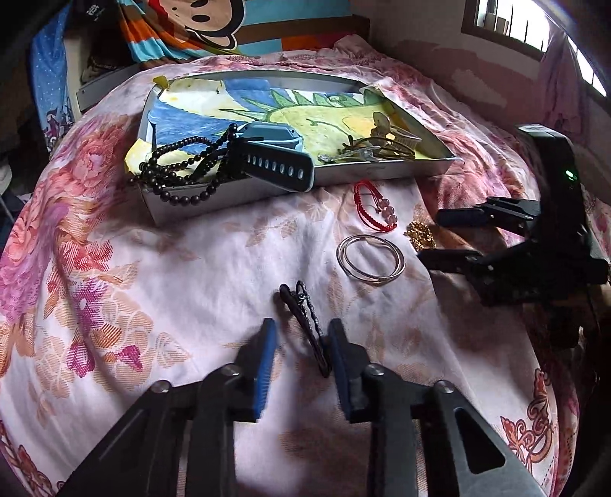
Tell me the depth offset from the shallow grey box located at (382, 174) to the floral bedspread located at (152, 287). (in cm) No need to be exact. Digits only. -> -8
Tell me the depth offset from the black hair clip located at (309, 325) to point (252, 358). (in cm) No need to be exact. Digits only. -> -3
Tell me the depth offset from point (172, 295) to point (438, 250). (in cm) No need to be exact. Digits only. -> 4
